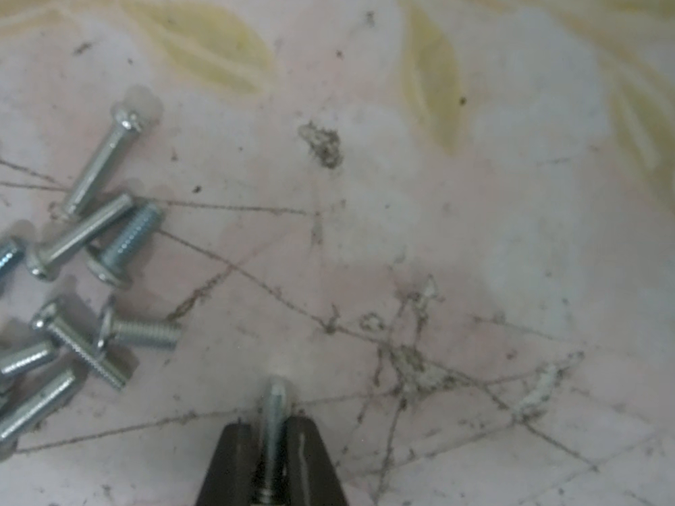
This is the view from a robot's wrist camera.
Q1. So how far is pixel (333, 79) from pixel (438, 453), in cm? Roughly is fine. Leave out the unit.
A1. 8

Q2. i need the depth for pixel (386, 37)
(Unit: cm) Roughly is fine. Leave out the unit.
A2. 8

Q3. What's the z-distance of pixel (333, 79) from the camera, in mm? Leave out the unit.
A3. 84

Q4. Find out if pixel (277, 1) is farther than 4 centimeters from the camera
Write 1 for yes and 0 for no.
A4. 1

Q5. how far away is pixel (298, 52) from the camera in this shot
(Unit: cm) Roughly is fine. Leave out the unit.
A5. 8

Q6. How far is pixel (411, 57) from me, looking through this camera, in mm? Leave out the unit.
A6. 85

